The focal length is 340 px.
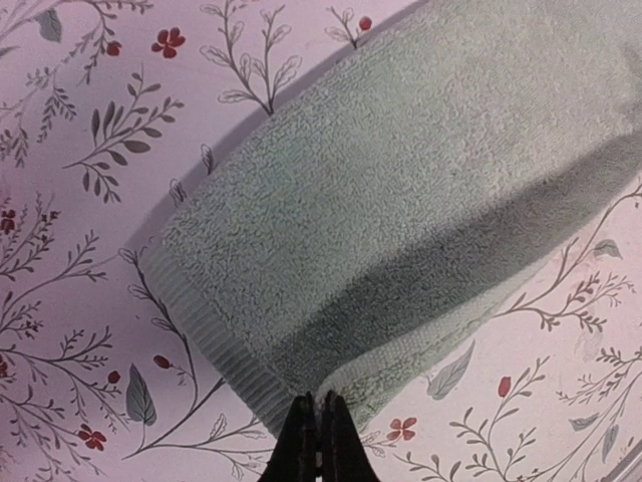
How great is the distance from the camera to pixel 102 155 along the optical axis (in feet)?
0.435

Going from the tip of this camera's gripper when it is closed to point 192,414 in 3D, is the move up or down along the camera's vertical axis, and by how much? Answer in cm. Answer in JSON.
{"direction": "down", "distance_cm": 3.1}

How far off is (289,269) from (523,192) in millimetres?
104

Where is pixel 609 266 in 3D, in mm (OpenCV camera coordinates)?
(158, 17, 138)

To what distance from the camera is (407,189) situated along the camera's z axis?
0.130 meters

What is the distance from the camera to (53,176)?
13.2cm

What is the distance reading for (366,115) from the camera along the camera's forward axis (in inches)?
5.08

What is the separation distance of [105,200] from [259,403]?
4.43 inches

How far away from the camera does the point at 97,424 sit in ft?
0.449

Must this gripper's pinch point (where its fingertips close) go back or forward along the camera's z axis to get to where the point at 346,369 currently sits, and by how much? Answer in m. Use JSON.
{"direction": "forward", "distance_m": 0.039}

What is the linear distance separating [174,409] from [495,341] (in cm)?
15.2

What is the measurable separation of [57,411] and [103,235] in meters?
0.111

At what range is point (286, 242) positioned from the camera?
0.428 feet

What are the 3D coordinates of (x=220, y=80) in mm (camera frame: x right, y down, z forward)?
(-42, -66, 132)

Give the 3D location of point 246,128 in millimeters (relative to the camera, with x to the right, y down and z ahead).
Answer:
(-29, -44, 133)

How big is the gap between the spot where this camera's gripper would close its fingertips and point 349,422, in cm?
2.0

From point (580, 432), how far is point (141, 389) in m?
0.247

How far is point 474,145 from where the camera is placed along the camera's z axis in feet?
0.422

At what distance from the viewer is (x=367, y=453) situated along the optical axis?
13.9cm

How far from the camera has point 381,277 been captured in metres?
0.131

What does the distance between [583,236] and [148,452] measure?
24.8 cm

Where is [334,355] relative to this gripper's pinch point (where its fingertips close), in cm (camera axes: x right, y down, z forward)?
(0.6, -0.3, 3.9)
